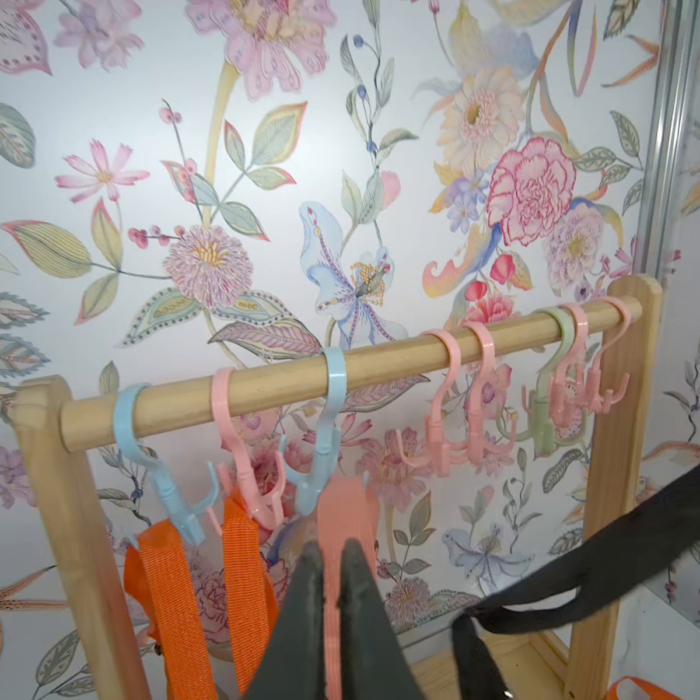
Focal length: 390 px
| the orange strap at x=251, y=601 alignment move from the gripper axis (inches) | 2.1 left, 6.5 down |
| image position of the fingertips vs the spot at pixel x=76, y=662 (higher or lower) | higher |
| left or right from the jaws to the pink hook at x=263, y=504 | left |
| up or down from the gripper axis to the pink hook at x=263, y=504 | down |
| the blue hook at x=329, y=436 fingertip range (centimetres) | 19.6 |
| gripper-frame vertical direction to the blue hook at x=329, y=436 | down |
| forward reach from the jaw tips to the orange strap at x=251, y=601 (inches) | 3.6 |
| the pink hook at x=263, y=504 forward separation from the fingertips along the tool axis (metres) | 0.137 |
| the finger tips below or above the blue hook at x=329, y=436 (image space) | below |
